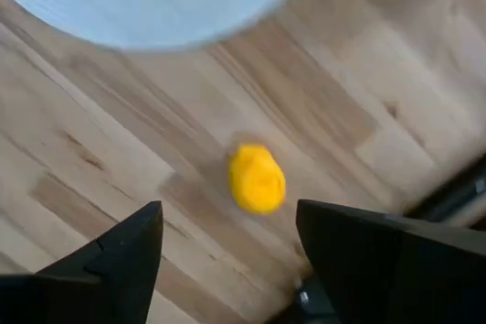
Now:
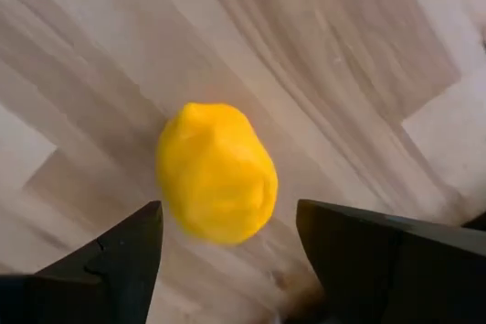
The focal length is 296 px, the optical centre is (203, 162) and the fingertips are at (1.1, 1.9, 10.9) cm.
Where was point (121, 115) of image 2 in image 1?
[207, 152]
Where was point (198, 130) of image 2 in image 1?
[247, 156]
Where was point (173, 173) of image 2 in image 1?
[236, 176]
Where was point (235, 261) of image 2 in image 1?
[267, 233]
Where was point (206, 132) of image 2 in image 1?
[251, 158]
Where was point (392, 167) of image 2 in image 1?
[353, 173]
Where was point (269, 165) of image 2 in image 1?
[279, 171]
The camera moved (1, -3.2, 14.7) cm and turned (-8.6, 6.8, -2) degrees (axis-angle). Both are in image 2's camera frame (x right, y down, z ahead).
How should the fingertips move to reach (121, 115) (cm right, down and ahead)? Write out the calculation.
Same point in image 1: (207, 152)
Lens distortion: small
With the camera's turn undone = (207, 152) rotated by (8.6, -6.8, 2) degrees = (173, 106)
Parallax in x = 173 - 121 = 52 px
Pixels from centre = 173 - 203 = -30 px
Depth = (focal length · move right - pixels from centre · move ahead) / parallax = (296 · 1 - (-30) · 14.7) / 52 = (296 - (-441)) / 52 = 737 / 52 = 14.2 cm
Right of the camera = (x - centre x) · depth / focal length = (121 - 203) · 14.2 / 296 = -3.9 cm
Down from the camera = (y - centre y) · depth / focal length = (115 - 162) · 14.2 / 296 = -2.3 cm
From the fingertips = (right, down, depth) - fingertips = (-3.9, -2.3, 14.2) - (1.1, 1.9, 10.9) = (-5.0, -4.2, 3.3) cm
If I closed now, would that point be between the fingertips? no
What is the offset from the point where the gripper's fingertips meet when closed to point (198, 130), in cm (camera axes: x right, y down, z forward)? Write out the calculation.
Same point in image 1: (247, 156)
Lens distortion: small
With the camera's turn undone = (247, 156) rotated by (8.6, -6.8, 2) degrees = (213, 112)
Parallax in y = 112 - 130 = -18 px
Pixels from centre = 112 - 162 = -50 px
Depth = (focal length · move down - pixels from centre · move ahead) / parallax = (296 · (-3.2) - (-50) · 14.7) / (-18) = (-947.2 - (-735)) / (-18) = -212.2 / (-18) = 11.8 cm
Right of the camera = (x - centre x) · depth / focal length = (198 - 203) · 11.8 / 296 = -0.2 cm
Down from the camera = (y - centre y) · depth / focal length = (130 - 162) · 11.8 / 296 = -1.3 cm
From the fingertips = (right, down, depth) - fingertips = (-0.2, -1.3, 11.8) - (1.1, 1.9, 10.9) = (-1.3, -3.2, 0.9) cm
If I closed now, would that point be between the fingertips? no
